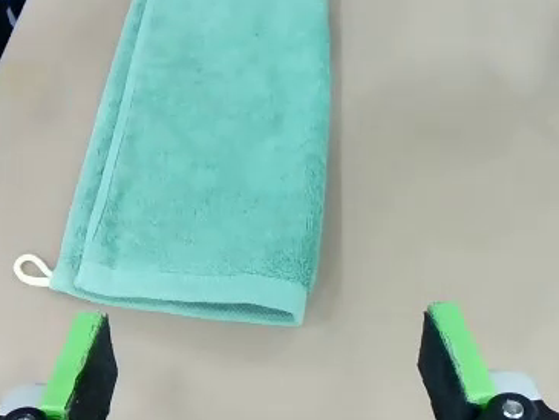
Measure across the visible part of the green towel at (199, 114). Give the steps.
Real size ~ 17.7 cm
Edge pixels: (102, 101), (326, 133)
Size in the image = sqrt((326 - 102)**2 + (133 - 101)**2) = 226 px
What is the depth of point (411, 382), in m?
0.326
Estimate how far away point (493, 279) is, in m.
0.359
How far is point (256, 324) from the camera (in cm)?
34.4
